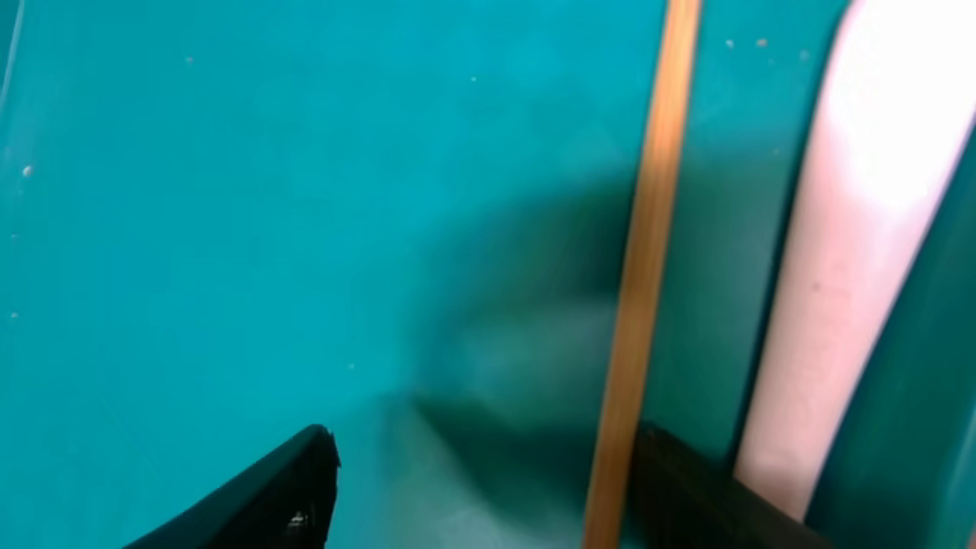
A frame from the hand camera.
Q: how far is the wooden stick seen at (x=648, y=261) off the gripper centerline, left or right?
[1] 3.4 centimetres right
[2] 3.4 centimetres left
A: [1]
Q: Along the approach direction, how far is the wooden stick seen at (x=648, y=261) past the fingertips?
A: 2.3 centimetres
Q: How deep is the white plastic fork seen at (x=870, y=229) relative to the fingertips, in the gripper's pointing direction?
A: 0.9 centimetres
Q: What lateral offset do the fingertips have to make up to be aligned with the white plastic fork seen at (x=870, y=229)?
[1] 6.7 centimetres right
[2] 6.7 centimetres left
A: [1]
